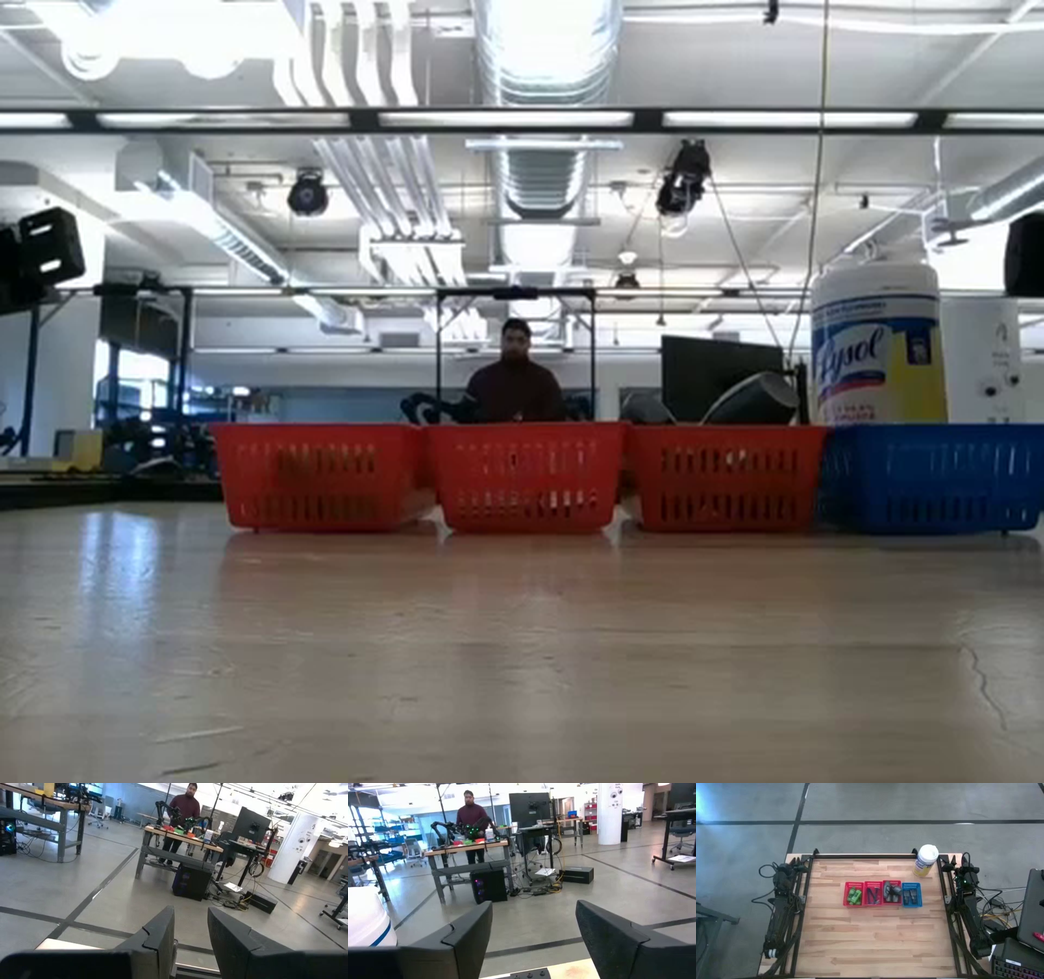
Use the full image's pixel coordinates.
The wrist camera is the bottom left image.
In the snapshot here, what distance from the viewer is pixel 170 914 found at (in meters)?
0.091

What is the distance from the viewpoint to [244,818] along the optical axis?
2854 millimetres

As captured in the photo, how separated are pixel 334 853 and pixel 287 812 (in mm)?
1992

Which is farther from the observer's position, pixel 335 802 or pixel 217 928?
pixel 335 802

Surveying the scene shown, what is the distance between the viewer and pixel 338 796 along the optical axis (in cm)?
413.2

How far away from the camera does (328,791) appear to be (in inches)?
161.59

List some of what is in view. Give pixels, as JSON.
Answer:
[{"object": "bench", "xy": [182, 836]}]

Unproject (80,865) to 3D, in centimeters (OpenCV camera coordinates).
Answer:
(-124.4, -23.7, 229.0)

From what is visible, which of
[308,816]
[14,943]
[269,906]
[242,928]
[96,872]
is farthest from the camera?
[308,816]

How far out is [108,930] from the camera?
142.3 centimetres

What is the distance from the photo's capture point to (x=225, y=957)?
0.079 m

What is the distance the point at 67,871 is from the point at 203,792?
3193 millimetres

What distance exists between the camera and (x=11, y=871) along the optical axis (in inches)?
70.76

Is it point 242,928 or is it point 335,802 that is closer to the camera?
point 242,928

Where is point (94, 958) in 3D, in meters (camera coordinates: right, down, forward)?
(-0.017, 0.015, 0.036)

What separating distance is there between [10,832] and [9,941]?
163.0 cm

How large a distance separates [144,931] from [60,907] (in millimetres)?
1756

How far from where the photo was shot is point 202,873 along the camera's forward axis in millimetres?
2314
